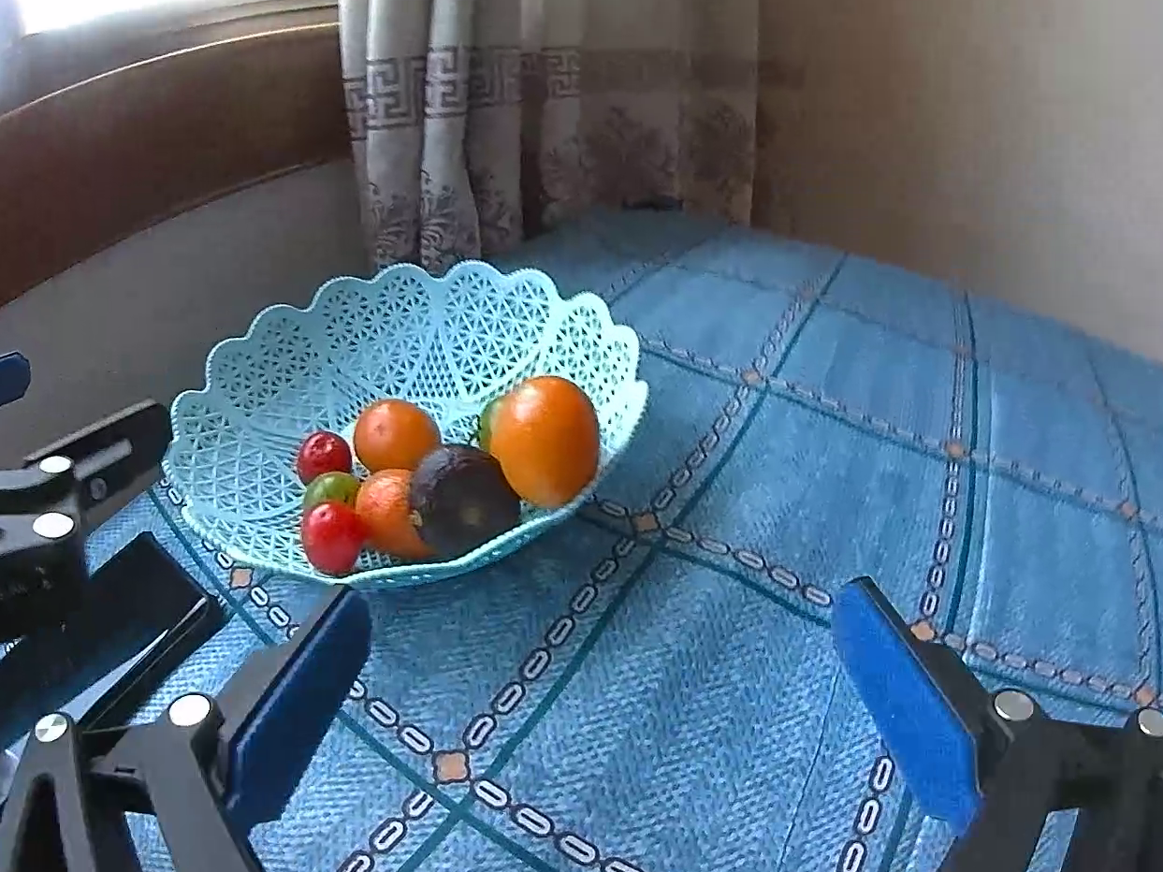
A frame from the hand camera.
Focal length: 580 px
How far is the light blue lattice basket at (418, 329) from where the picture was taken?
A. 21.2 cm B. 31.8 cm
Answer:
B
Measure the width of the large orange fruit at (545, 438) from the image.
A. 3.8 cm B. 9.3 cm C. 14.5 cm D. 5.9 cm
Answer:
A
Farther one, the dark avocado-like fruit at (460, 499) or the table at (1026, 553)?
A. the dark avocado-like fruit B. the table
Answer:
B
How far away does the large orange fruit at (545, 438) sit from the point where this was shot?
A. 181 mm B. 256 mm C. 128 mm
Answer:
A
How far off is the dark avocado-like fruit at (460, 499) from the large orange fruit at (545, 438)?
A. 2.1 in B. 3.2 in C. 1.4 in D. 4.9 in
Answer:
C
